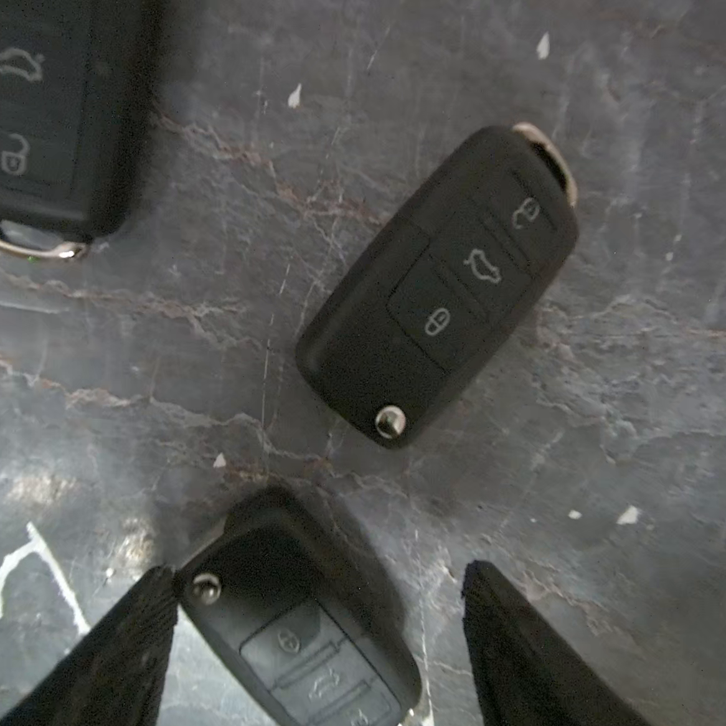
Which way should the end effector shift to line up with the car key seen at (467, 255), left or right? Right
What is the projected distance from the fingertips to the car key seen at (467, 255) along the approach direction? About 0.8 inches
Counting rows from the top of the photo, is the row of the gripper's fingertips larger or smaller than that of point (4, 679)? Smaller
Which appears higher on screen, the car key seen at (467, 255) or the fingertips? The car key seen at (467, 255)
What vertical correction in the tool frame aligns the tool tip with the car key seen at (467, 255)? Up: 2.7 inches
